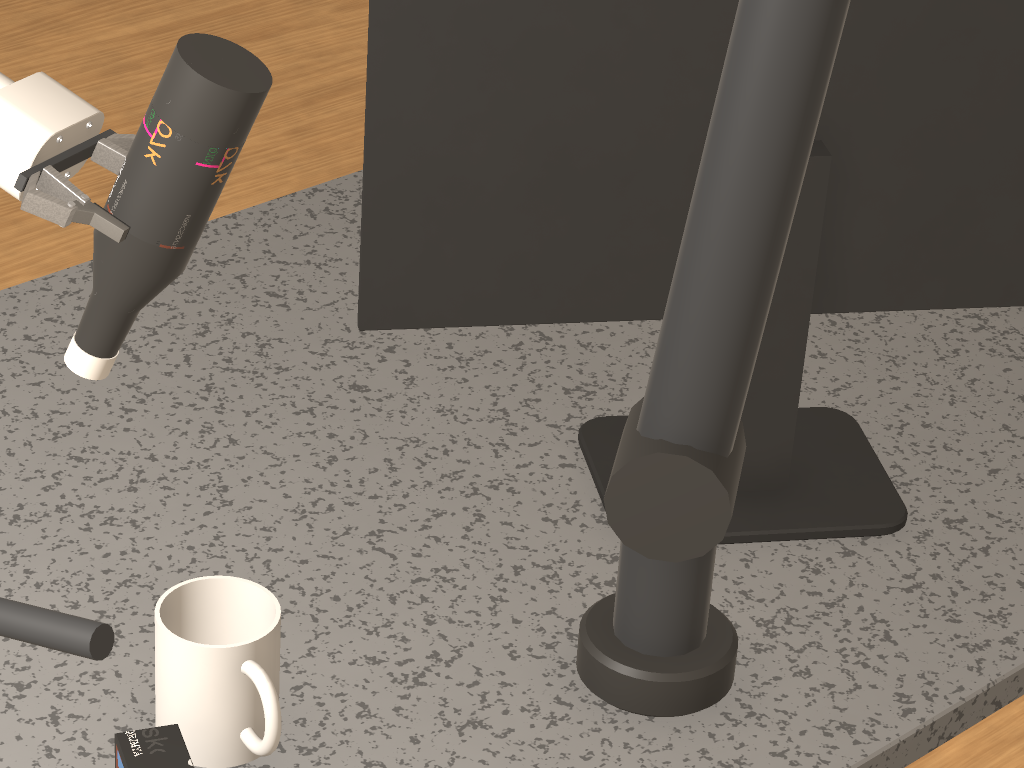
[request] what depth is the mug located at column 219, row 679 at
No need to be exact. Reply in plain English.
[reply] Close to 1.6 m.
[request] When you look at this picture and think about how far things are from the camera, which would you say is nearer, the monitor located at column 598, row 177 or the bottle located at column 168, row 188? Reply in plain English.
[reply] the bottle
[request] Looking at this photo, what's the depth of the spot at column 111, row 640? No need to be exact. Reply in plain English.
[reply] About 1.5 m.
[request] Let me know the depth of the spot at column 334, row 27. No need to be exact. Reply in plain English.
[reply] 4.4 m, roughly.
